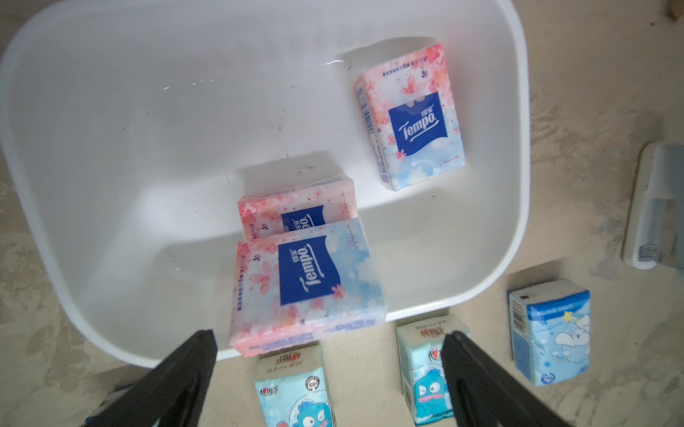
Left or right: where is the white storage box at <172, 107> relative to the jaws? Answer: Measured against the claw, the white storage box at <172, 107> lies left.
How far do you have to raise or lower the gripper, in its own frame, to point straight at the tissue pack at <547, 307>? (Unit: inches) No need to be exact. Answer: The up/down offset of the tissue pack at <547, 307> from the tool axis, in gripper coordinates, is 3 in down.
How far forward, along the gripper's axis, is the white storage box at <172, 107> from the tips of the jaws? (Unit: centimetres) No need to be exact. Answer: Depth-wise, along the approach, the white storage box at <172, 107> lies in front of the fingers by 10 cm.
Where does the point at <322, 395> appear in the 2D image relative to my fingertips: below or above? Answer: The point at <322, 395> appears below the fingertips in the 2D image.
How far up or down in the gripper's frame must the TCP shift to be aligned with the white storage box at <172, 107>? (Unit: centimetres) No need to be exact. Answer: For the arm to point straight at the white storage box at <172, 107>, its up/down shift in gripper coordinates is 7 cm up.
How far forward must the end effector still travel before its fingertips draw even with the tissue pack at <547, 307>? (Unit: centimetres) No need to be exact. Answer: The fingertips would draw even with the tissue pack at <547, 307> after a forward move of 8 cm.
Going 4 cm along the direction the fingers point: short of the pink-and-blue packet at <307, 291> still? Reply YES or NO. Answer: NO
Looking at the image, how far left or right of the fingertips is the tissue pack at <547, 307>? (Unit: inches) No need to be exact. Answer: The arm's lateral step to align the jaws with the tissue pack at <547, 307> is 7 in to the right.
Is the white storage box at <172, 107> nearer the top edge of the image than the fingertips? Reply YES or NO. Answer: YES.
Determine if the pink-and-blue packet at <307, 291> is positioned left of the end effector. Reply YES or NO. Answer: YES
